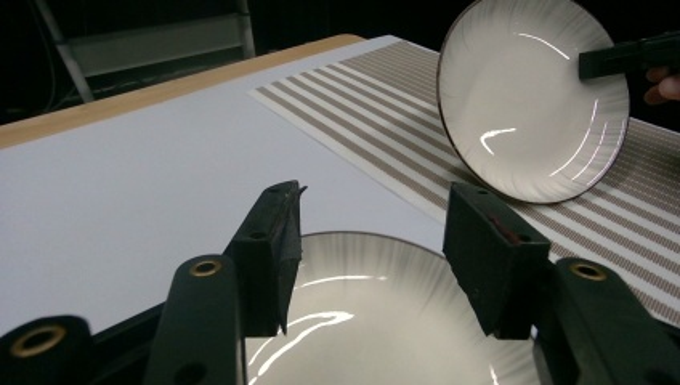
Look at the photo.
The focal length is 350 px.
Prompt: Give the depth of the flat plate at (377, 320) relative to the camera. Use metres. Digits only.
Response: 0.199

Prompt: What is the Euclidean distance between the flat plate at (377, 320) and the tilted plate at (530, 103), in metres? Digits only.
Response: 0.240

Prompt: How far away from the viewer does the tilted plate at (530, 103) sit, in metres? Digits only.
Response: 0.309

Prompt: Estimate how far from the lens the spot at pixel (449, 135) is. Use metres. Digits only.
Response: 0.281

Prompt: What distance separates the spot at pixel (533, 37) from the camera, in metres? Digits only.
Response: 0.312

